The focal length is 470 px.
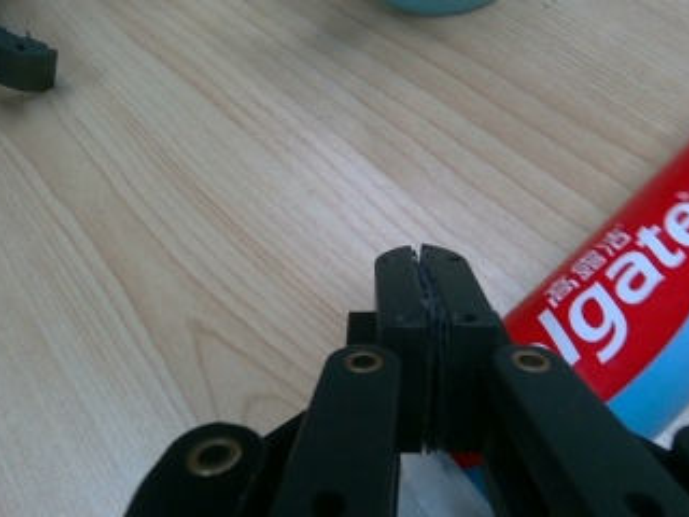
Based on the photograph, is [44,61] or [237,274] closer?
[237,274]

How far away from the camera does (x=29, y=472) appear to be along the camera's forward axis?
0.464ft

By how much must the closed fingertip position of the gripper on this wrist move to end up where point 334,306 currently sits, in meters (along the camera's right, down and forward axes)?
(-0.019, 0.008, 0.029)

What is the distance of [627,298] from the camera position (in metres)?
0.090

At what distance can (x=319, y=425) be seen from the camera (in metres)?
0.057

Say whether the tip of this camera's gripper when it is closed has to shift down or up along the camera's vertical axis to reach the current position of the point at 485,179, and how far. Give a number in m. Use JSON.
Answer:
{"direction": "up", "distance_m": 0.031}

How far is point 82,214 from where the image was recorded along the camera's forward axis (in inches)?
6.96

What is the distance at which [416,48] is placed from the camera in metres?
0.174

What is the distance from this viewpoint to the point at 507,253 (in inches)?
5.31

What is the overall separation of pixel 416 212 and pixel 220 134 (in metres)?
0.082

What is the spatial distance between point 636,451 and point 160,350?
0.434ft

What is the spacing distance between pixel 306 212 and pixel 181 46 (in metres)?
0.105

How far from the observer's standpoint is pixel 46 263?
0.171 meters

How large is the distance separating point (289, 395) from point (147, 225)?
8.1 cm

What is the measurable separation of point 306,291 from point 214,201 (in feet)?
0.164

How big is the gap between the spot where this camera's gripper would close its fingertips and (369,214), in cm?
4.5

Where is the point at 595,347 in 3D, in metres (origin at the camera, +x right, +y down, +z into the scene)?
(0.049, 0.017, 0.087)

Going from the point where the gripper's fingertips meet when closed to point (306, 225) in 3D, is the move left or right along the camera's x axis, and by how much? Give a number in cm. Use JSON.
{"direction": "left", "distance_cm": 2.8}

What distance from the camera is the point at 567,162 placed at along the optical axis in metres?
0.142

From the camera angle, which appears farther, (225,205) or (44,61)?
(44,61)

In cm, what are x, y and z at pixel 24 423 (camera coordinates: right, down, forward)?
(-9.7, 5.0, 14.8)

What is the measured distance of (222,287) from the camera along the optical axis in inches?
5.97

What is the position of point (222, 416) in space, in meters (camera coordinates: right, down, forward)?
(-0.034, 0.045, 0.135)

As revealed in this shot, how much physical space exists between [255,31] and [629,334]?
18.0 cm
